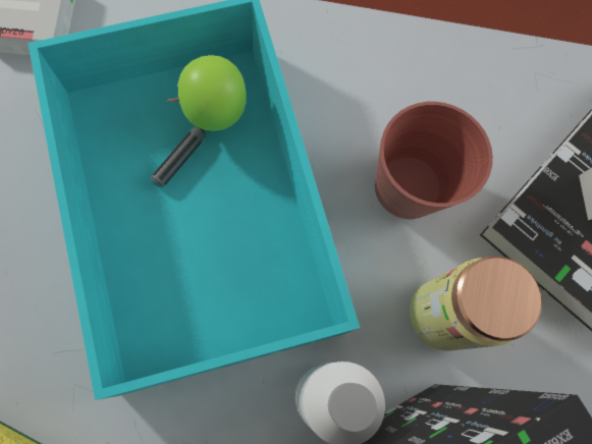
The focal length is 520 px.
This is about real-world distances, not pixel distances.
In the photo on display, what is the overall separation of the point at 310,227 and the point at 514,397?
212mm

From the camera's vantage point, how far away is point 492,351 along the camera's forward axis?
0.464m

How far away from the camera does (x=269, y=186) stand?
1.604ft

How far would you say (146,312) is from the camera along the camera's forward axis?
0.448 m

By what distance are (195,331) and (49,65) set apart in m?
0.270

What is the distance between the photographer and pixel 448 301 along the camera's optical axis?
1.233ft

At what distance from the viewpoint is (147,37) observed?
461 millimetres

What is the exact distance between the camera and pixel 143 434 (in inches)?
16.61

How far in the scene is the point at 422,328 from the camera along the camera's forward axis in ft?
1.433

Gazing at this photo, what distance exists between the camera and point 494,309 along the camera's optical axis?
1.177ft

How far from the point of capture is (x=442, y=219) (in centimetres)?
49.6

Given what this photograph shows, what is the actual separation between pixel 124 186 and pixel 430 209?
275mm

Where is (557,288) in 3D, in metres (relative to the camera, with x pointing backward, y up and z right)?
(-0.469, -0.060, 0.231)

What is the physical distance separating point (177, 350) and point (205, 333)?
28 mm

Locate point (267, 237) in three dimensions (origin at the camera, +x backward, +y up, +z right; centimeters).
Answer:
(-47.5, -1.5, -2.7)

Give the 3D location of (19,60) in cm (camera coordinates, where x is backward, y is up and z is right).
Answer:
(-51.0, 16.1, -27.5)
